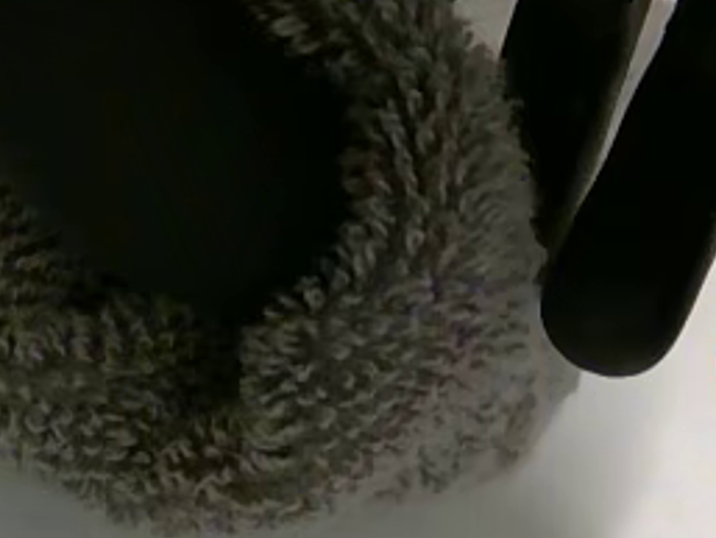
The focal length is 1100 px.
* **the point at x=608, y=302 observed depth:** 11.9 centimeters.
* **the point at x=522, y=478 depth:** 17.6 centimeters.
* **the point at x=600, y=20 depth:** 14.2 centimeters.
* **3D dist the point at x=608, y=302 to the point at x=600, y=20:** 4.2 centimeters.
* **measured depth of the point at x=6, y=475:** 12.3 centimeters.
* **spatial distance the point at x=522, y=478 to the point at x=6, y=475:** 8.5 centimeters.
